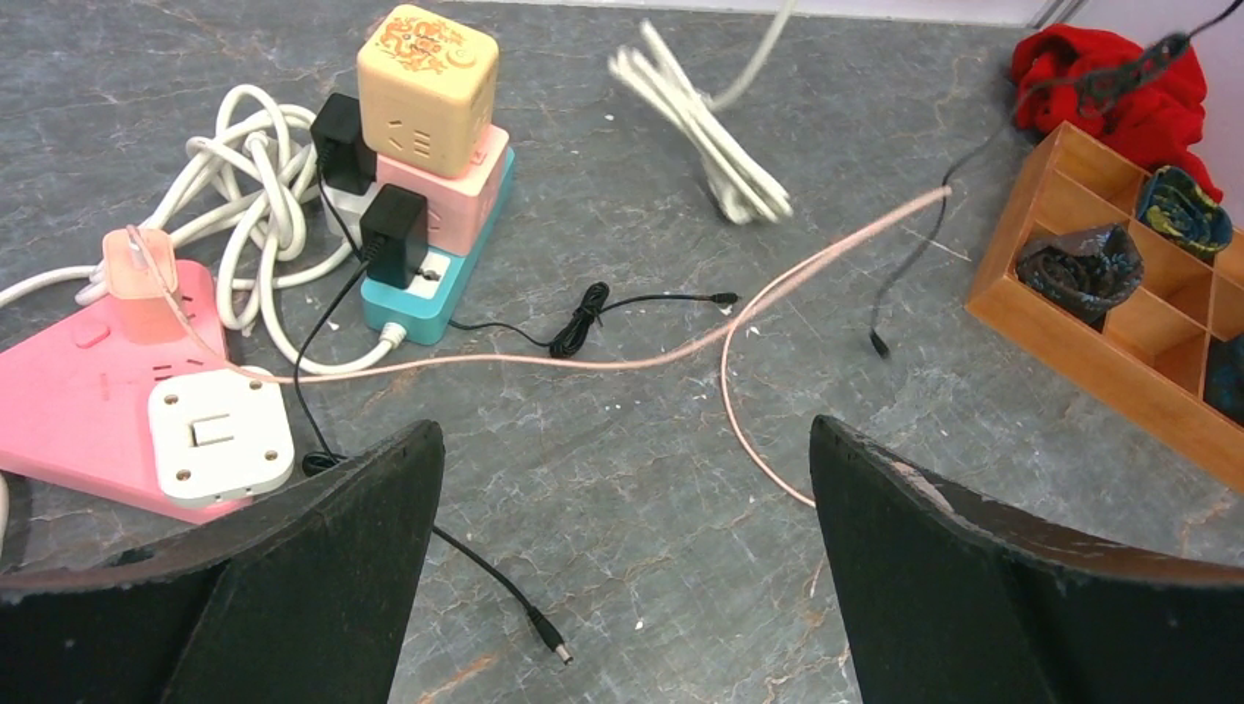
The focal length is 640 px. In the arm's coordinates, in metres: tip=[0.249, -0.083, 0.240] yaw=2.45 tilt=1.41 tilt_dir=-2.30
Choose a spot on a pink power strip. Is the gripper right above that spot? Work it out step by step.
Pink power strip: at (79, 374)
Going straight down, the gripper lands at: (533, 598)
Gap right in the image ~ -0.230 m
Gap up in the image ~ 0.087 m
Image right, in the arm's axes = (cos(yaw), sin(yaw)) = (cos(2.45), sin(2.45)) = (-0.770, 0.638)
Image up, in the arm's axes = (-sin(yaw), cos(yaw)) = (-0.638, -0.770)
Move = gap right * image right + gap up * image up = -0.230 * (-0.770, 0.638) + 0.087 * (-0.638, -0.770) = (0.122, -0.214) m
Goal = tip + move = (0.249, -0.083) + (0.122, -0.214) = (0.371, -0.297) m
Distance to move = sqrt(0.122**2 + (-0.214)**2) = 0.246 m
Lined up (within 0.02 m)? 0.246 >= 0.02, so no
